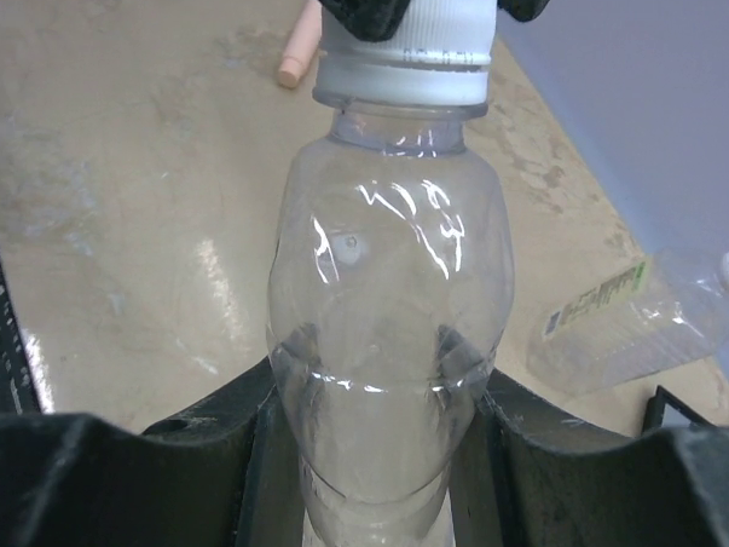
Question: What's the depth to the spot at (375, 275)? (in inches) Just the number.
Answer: 3

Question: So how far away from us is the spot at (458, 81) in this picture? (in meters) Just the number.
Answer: 0.08

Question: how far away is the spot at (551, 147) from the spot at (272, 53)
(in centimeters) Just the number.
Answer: 40

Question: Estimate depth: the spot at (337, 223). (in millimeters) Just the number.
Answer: 77

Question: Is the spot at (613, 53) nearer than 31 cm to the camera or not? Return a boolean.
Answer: false

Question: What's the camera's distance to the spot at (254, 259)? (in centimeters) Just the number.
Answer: 46

